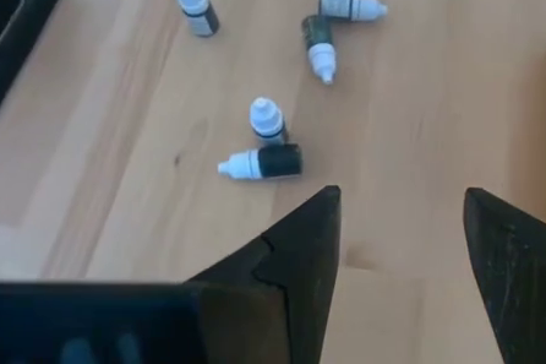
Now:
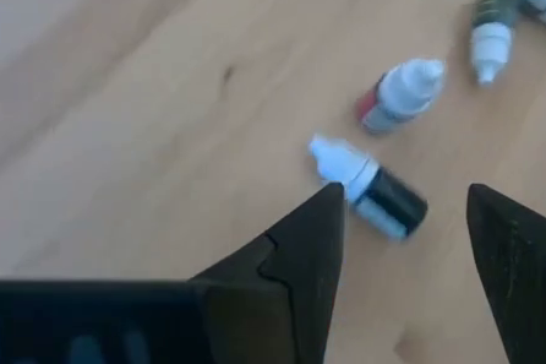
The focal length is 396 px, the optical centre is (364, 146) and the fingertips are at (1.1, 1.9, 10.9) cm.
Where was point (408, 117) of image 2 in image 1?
[273, 131]
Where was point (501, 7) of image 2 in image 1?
[315, 33]
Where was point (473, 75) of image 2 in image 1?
[320, 80]
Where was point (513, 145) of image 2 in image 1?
[369, 109]
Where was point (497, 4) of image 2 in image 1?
[313, 31]
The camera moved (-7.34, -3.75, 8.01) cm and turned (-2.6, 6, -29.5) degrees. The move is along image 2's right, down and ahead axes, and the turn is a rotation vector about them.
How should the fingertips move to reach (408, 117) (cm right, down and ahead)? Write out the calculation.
In image 1: (273, 131)
Lens distortion: small
Corrected for the turn = (273, 131) rotated by (2.6, -6, 29.5) degrees = (254, 58)
Shift in x = 254 − 408 = -154 px
Pixels from centre = 254 − 364 = -110 px
Depth = (focal length × move right − pixels from centre × move ahead) / shift = (396 × (-7.34) − (-110) × 8.01) / (-154) = (-2906.64 − (-881.1)) / (-154) = -2025.54 / (-154) = 13.2 cm
Right of the camera = (x − centre x) × depth / focal length = (408 − 364) × 13.2 / 396 = 1.5 cm
Down from the camera = (y − centre y) × depth / focal length = (117 − 146) × 13.2 / 396 = -1.0 cm
From the fingertips = (right, down, depth) − fingertips = (1.5, -1.0, 13.2) − (1.1, 1.9, 10.9) = (0.4, -2.9, 2.3) cm
Between the fingers? no
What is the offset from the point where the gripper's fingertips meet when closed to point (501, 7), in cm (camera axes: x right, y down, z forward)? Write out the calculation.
In image 1: (315, 33)
Lens distortion: small
Corrected for the turn = (315, 33) rotated by (2.6, -6, 29.5) degrees = (342, -8)
Shift in x = 342 − 501 = -159 px
Pixels from centre = 342 − 364 = -22 px
Depth = (focal length × move right − pixels from centre × move ahead) / shift = (396 × (-7.34) − (-22) × 8.01) / (-159) = (-2906.64 − (-176.22)) / (-159) = -2730.42 / (-159) = 17.2 cm
Right of the camera = (x − centre x) × depth / focal length = (501 − 364) × 17.2 / 396 = 6.0 cm
Down from the camera = (y − centre y) × depth / focal length = (7 − 146) × 17.2 / 396 = -6.0 cm
From the fingertips = (right, down, depth) − fingertips = (6.0, -6.0, 17.2) − (1.1, 1.9, 10.9) = (4.9, -7.9, 6.3) cm
Between the fingers? no
